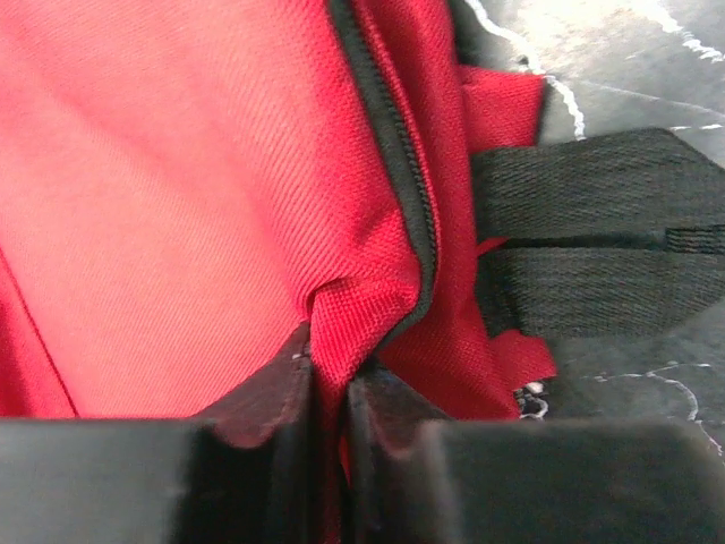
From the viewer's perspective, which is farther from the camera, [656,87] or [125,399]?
[125,399]

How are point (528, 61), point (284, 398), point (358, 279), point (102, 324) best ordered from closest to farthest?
point (284, 398)
point (358, 279)
point (528, 61)
point (102, 324)

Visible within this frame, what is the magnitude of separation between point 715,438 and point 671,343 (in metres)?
0.032

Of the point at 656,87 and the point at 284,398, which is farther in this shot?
the point at 656,87

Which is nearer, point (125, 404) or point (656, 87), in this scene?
point (656, 87)

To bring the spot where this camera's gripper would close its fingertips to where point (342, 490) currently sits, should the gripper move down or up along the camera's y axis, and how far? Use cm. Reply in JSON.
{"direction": "down", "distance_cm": 2.7}

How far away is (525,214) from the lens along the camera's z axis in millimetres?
137

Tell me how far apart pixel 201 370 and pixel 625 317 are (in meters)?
0.125

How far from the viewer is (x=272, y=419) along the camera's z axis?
0.075 m

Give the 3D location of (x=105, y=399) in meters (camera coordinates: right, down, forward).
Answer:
(-0.093, 0.046, 0.171)

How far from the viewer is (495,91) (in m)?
0.132

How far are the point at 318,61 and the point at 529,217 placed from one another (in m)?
0.073

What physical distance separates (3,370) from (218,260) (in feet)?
0.383

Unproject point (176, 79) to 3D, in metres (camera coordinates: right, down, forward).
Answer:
(-0.049, -0.051, 0.126)

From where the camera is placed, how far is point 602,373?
15.6 cm

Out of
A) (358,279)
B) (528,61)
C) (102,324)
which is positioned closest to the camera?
(358,279)

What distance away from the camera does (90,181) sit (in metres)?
0.149

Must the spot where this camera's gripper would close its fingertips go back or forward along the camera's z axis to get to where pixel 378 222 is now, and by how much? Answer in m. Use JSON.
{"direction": "back", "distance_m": 0.043}

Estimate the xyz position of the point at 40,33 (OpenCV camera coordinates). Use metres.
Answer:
(-0.094, -0.069, 0.137)

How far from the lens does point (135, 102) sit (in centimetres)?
13.5

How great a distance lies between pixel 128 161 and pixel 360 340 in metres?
0.093

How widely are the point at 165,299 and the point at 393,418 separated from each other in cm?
9.7

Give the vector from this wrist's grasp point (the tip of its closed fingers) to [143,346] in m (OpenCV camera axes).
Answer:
(-0.061, 0.005, 0.006)

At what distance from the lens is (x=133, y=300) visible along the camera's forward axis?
0.500 ft

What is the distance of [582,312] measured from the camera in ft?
0.465

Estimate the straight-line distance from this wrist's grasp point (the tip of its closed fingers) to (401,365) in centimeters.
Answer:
3.2

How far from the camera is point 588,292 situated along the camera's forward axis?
0.458 feet
